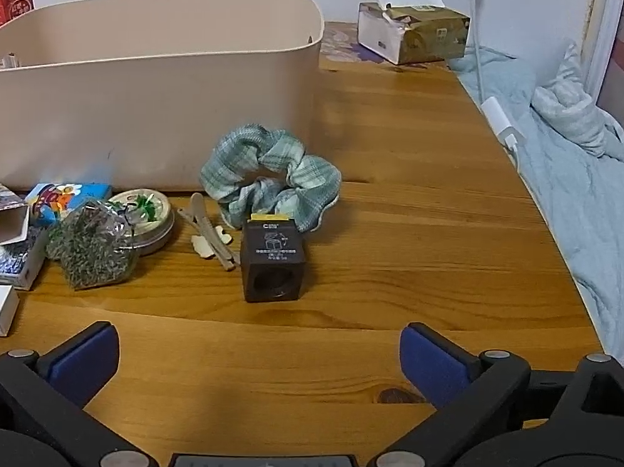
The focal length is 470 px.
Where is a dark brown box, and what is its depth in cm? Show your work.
Position in the image: (273, 260)
Endpoints: (273, 216), (273, 302)
Size in pixels = 302 - 216 = 86 px
Real size ≈ 5.0 cm
Depth = focal length * real size / size in pixels = 470 * 5.0 / 86 = 27.3 cm
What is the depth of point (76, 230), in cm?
26.2
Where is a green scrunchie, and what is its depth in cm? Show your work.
Position in the image: (270, 177)
Endpoints: (214, 148), (321, 222)
Size in pixels = sqrt((321 - 214)^2 + (222 - 148)^2) = 130 px
Real size ≈ 8.3 cm
Depth = focal length * real size / size in pixels = 470 * 8.3 / 130 = 30.0 cm
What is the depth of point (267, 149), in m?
0.29
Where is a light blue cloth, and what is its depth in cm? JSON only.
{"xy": [577, 168], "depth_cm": 51.9}
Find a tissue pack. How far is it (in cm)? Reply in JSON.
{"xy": [414, 34], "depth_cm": 54.2}
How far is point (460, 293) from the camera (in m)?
0.27
